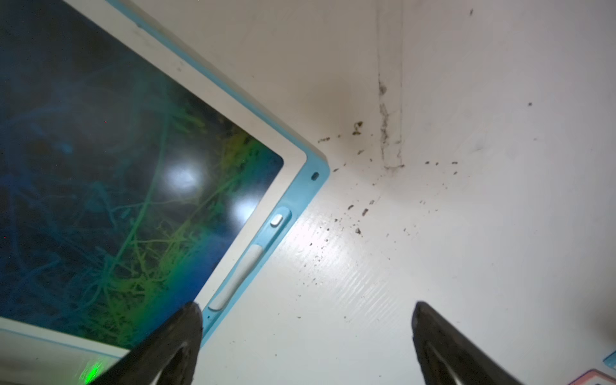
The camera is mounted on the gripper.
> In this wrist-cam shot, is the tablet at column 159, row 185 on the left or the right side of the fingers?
Left
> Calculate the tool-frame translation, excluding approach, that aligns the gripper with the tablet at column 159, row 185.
Left: 75mm, then up: 41mm
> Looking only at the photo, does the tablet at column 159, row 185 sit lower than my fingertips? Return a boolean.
False
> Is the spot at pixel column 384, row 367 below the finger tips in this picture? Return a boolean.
True
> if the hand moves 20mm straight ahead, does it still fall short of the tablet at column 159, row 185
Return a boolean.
True
